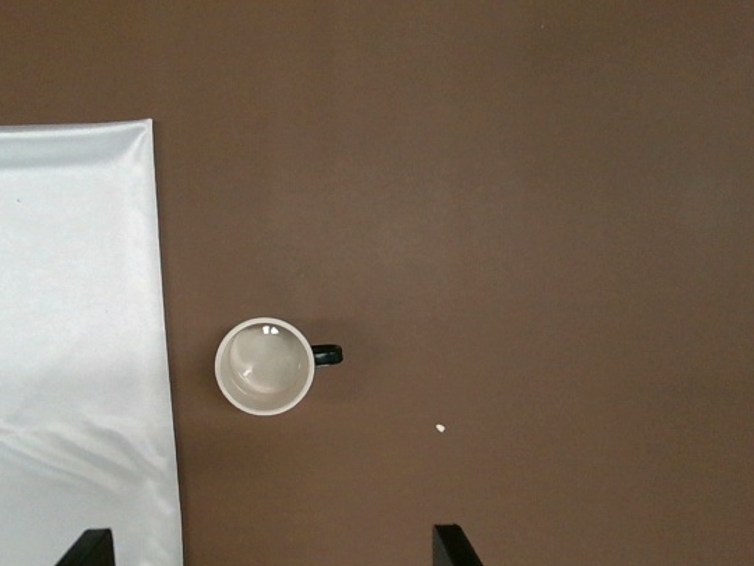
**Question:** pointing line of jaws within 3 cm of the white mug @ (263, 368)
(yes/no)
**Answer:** no

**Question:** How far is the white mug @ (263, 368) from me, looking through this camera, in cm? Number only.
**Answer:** 60.4

